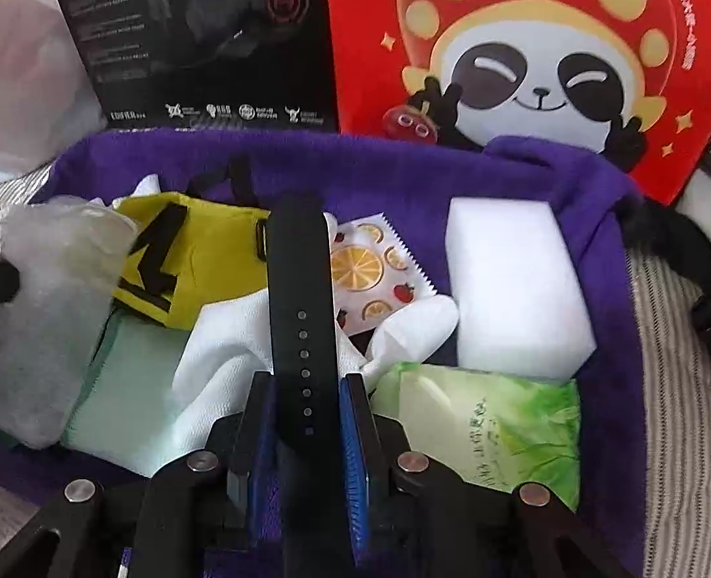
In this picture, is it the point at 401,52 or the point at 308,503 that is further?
the point at 401,52

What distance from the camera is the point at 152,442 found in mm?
119

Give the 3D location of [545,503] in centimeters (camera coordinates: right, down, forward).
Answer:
(4.1, 4.4, 6.7)

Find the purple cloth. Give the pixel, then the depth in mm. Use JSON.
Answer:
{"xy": [605, 205], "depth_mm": 158}

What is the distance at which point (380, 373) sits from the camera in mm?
130

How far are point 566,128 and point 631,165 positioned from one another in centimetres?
4.9

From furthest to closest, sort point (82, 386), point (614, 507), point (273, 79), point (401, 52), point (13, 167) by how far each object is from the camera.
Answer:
1. point (13, 167)
2. point (273, 79)
3. point (401, 52)
4. point (82, 386)
5. point (614, 507)

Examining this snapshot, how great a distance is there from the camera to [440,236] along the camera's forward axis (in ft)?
0.651

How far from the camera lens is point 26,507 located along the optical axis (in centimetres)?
11.8

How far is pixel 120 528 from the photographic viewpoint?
5.9 cm

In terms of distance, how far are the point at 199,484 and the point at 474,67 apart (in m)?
0.204

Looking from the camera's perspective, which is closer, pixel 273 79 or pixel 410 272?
pixel 410 272

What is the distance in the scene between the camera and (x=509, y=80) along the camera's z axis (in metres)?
0.171

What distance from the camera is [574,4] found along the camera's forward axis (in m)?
0.129

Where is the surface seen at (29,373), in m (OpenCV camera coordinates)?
(-0.124, 0.034, 0.113)

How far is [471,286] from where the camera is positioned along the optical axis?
5.84 inches

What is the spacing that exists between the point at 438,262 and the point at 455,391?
7.9 centimetres

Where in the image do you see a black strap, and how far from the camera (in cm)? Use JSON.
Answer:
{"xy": [300, 283], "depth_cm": 12.3}

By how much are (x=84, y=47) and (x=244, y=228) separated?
0.231 m
